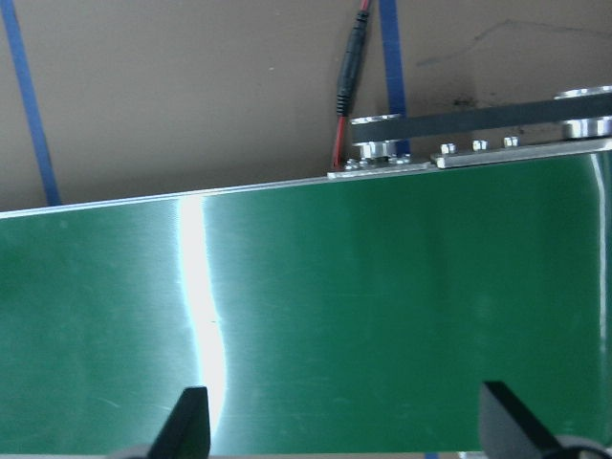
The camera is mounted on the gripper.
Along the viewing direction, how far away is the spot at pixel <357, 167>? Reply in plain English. From the lens, the spot at pixel <357, 167> is about 22.0 cm away.
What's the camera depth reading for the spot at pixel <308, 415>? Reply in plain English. Seen from the camera, the spot at pixel <308, 415> lies at a depth of 24.2 cm.
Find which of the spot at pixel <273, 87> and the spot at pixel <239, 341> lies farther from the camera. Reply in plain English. Between the spot at pixel <273, 87> and the spot at pixel <239, 341>, the one lying at greater depth is the spot at pixel <273, 87>.
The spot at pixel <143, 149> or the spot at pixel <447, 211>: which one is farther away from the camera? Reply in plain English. Of the spot at pixel <143, 149> and the spot at pixel <447, 211>, the one farther from the camera is the spot at pixel <143, 149>.
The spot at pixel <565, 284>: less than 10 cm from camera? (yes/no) no
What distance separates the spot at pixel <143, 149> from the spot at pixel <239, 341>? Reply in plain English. A straight line from the spot at pixel <143, 149> to the spot at pixel <239, 341> would be 14.6 cm long.
